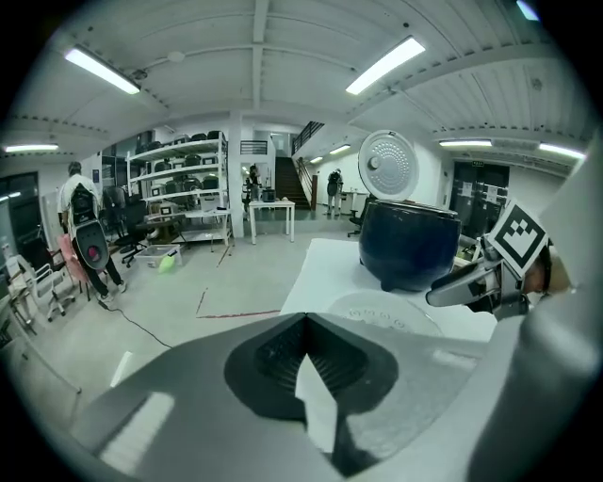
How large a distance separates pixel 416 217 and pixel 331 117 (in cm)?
362.5

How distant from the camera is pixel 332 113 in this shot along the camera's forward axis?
2498 mm

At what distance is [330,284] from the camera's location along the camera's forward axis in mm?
362

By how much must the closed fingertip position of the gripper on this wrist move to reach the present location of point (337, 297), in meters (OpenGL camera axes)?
(0.059, -0.052, -0.148)

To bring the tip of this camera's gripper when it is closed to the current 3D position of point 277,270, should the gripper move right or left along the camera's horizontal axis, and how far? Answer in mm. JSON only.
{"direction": "left", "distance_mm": 329}

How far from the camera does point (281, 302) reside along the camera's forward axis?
127.4 centimetres

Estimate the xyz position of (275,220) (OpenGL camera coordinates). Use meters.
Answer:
(-0.625, 0.521, -3.252)

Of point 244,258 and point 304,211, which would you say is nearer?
point 244,258

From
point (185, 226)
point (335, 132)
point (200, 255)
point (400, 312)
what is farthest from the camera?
point (335, 132)

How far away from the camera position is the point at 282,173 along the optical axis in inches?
223.93

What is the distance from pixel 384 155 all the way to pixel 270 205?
6.955ft

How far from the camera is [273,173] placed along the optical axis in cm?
454.5

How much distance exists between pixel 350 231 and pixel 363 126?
2708 mm

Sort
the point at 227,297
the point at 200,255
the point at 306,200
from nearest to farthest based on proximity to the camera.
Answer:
the point at 227,297 < the point at 200,255 < the point at 306,200

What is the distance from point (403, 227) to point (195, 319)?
4.847 ft

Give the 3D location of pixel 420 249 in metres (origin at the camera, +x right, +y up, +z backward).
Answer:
(0.258, -0.013, -0.258)

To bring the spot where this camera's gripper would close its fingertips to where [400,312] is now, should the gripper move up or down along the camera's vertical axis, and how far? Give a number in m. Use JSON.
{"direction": "down", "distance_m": 0.086}

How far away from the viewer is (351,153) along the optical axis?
4.264 meters

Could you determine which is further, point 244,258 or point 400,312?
point 244,258

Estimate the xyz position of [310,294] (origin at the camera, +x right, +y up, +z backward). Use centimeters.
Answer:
(1.9, -12.2, -32.6)

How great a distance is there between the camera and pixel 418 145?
233.3 centimetres

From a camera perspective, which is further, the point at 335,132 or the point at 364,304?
the point at 335,132

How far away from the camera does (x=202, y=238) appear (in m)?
2.311

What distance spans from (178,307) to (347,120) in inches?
174.30

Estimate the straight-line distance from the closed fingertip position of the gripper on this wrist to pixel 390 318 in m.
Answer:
0.238

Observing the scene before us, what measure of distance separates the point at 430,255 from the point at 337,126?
12.540 feet

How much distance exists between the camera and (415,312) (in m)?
0.213
